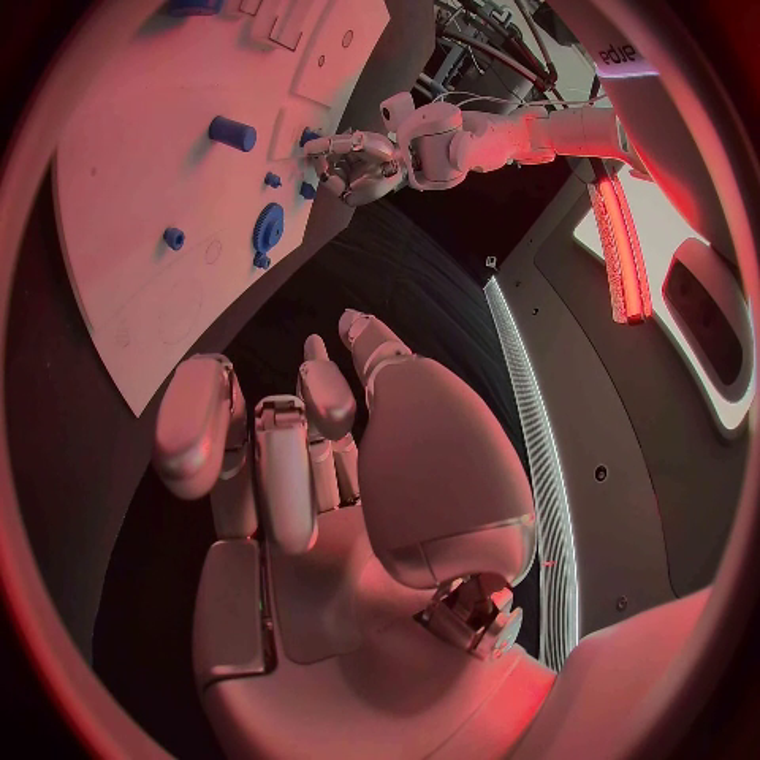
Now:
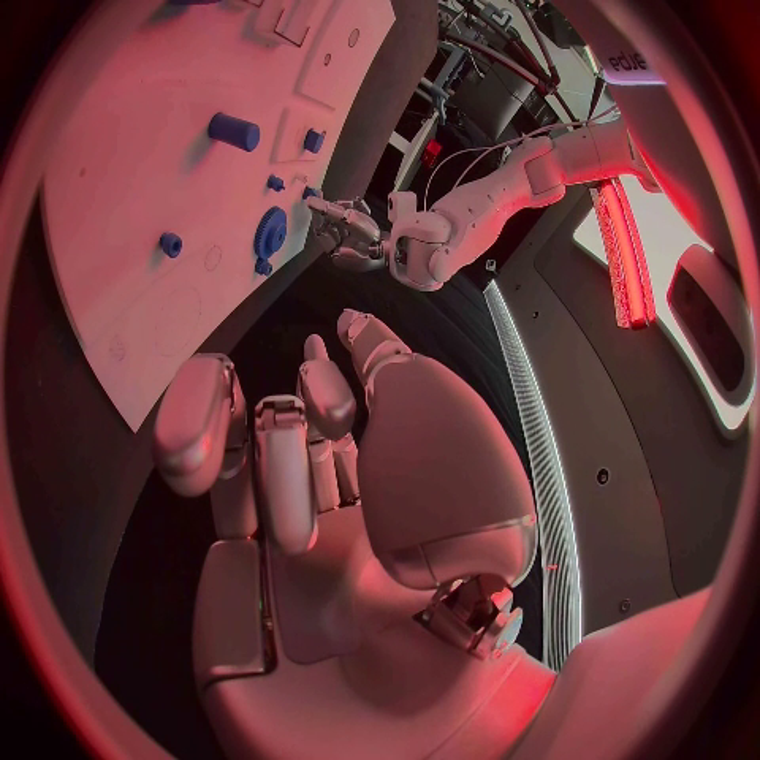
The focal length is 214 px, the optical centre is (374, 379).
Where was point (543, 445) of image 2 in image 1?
[542, 442]
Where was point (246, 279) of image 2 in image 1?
[245, 272]
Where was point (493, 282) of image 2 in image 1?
[493, 279]
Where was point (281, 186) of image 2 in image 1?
[278, 182]
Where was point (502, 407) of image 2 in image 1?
[502, 406]
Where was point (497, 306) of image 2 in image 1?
[497, 303]
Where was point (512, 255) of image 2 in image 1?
[512, 252]
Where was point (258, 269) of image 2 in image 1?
[257, 263]
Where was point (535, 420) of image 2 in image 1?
[534, 416]
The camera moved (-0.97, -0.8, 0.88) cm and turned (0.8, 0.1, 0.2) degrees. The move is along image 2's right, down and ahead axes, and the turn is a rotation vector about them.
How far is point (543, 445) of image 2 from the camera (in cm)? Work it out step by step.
Same point in image 1: (542, 442)
Lens distortion: too large to triangulate
Estimated depth ≈ 119.2 cm
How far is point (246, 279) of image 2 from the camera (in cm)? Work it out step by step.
Same point in image 1: (245, 272)
Lens distortion: too large to triangulate
Estimated depth ≈ 25.2 cm
